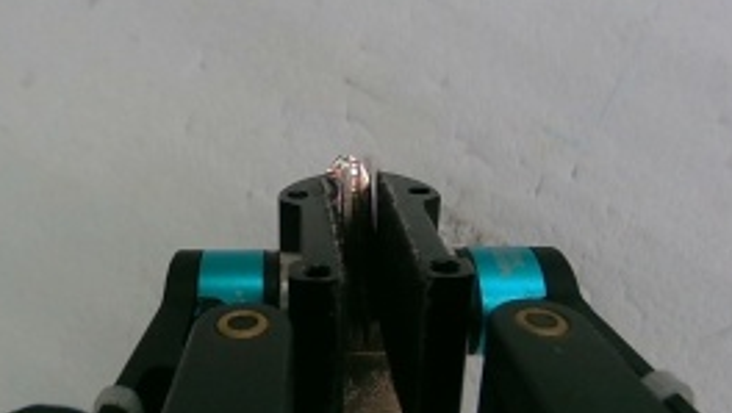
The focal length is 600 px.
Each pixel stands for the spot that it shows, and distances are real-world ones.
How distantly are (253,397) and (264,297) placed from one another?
2.9 cm

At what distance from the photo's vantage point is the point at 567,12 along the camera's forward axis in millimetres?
175

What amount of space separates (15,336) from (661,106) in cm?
19.1

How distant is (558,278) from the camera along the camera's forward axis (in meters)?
0.089

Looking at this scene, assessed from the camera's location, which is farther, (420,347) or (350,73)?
(350,73)

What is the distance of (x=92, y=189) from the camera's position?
17.0 cm

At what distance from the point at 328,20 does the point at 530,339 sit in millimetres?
130

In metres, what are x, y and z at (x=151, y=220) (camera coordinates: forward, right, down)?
(0.168, -0.062, 0.004)

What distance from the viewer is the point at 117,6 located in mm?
178

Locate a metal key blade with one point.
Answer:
[347, 176]

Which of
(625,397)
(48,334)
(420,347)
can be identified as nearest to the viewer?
(625,397)

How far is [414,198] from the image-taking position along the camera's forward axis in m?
0.109

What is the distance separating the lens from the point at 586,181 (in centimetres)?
16.8

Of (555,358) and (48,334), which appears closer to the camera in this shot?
(555,358)

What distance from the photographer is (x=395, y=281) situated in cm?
9.5

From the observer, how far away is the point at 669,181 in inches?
6.60

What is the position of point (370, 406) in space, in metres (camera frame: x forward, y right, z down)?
(0.103, 0.000, 0.034)

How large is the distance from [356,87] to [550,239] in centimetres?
6.7
